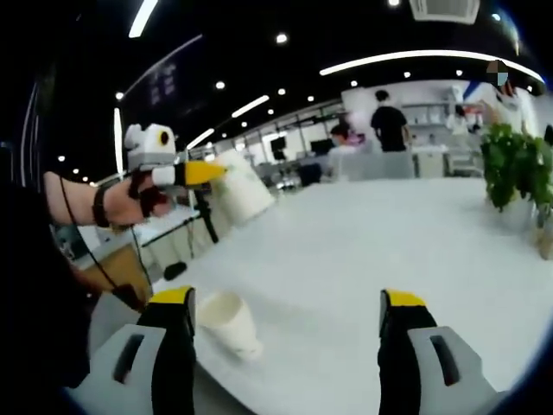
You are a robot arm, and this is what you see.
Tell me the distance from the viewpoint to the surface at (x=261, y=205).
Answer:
Roughly 217 mm from the viewpoint.
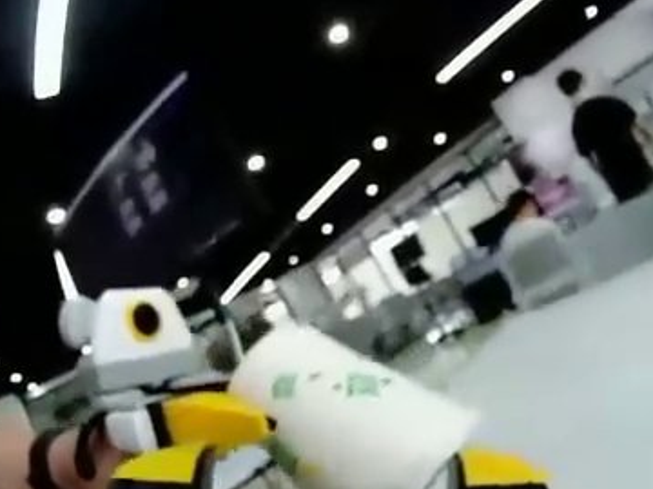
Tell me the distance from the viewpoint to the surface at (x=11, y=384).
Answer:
Roughly 4407 mm from the viewpoint.
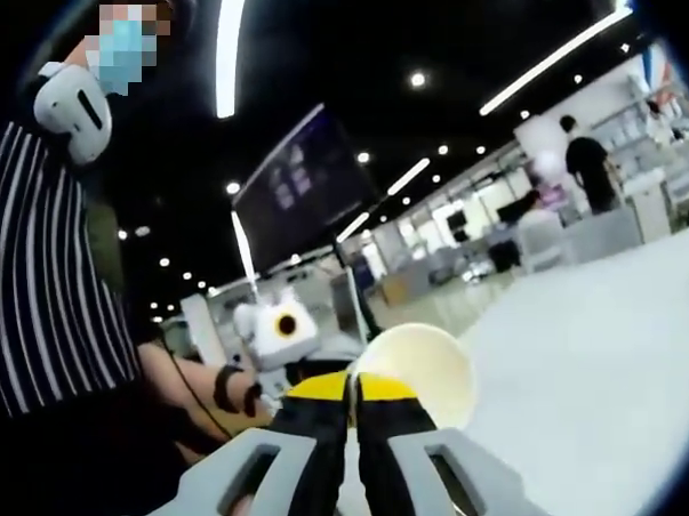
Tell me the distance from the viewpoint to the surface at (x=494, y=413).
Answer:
Roughly 327 mm from the viewpoint.
